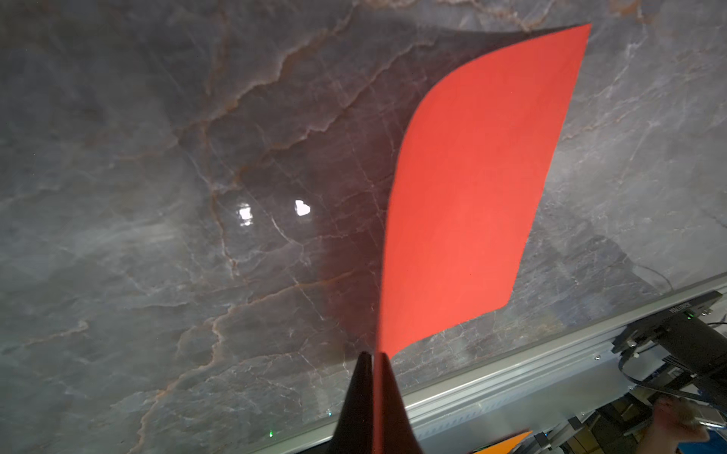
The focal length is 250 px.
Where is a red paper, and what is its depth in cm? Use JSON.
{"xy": [478, 147], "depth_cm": 12.0}
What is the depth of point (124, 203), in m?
0.09
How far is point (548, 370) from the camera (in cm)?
36.8
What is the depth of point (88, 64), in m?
0.07
